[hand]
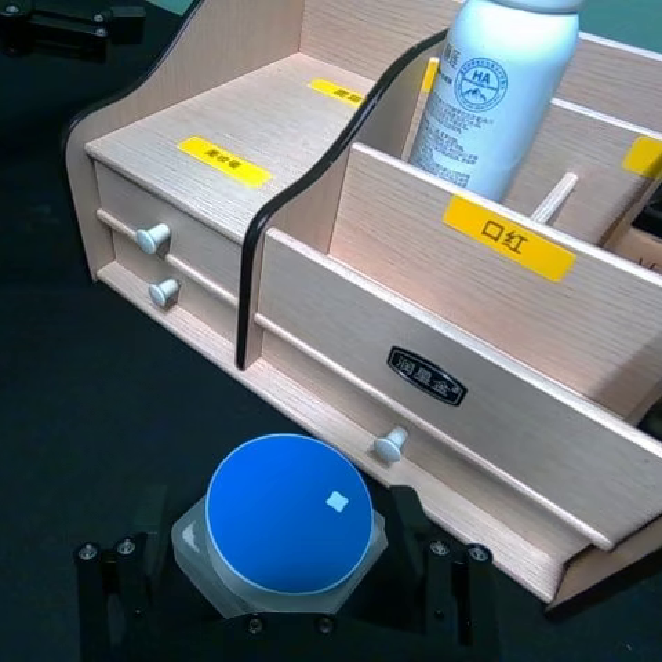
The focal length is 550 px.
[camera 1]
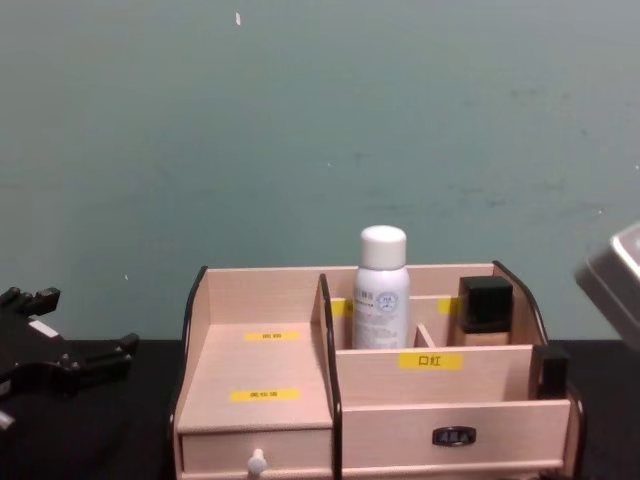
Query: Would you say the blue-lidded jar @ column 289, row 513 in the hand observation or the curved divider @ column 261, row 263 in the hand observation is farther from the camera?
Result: curved divider
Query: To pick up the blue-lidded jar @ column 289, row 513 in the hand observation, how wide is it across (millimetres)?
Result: 55
